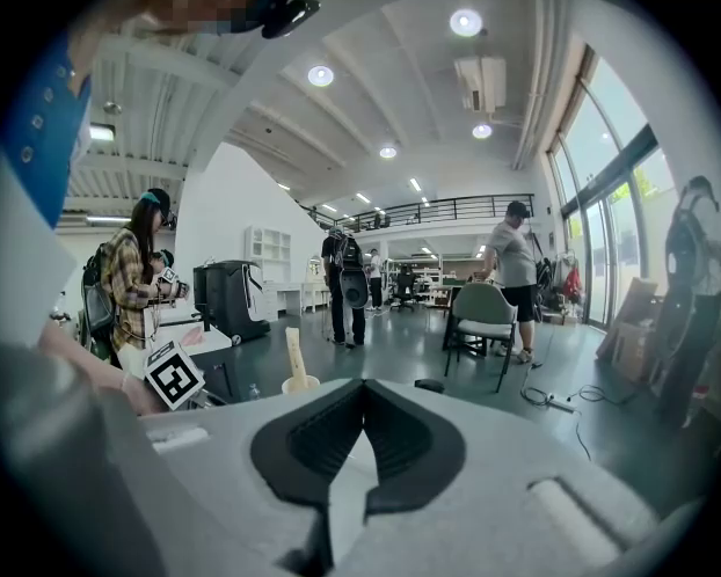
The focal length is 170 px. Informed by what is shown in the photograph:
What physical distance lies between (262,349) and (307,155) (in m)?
7.742

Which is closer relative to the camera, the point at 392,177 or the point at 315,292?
the point at 315,292

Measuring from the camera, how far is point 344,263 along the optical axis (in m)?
1.928

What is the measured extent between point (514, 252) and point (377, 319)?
9.118 ft

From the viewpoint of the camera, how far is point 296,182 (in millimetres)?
7458

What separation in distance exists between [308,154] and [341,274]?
7193 millimetres

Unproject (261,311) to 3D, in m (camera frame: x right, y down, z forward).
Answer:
(-1.403, 0.315, 2.276)

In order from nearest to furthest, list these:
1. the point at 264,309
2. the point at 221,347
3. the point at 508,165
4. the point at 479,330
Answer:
the point at 221,347 < the point at 479,330 < the point at 264,309 < the point at 508,165

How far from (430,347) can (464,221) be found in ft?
16.169

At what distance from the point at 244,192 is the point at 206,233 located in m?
1.203

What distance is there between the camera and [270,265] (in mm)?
3544

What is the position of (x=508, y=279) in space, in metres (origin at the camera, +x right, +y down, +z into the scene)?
(1.384, -0.089, 1.337)

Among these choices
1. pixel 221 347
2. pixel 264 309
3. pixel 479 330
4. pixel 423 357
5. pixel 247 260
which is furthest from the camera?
pixel 247 260

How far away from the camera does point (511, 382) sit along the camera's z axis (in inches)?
40.49

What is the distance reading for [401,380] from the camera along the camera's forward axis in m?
1.314

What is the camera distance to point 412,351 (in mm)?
1900

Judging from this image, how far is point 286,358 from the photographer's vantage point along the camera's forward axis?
1.683 metres

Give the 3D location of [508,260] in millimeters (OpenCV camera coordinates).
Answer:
(1373, -273, 1318)

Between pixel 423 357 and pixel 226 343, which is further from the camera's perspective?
pixel 423 357

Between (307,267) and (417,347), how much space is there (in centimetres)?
360.8

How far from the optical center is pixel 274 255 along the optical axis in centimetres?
361.0

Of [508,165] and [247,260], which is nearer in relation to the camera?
[247,260]

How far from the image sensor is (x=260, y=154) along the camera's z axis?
543.7 centimetres
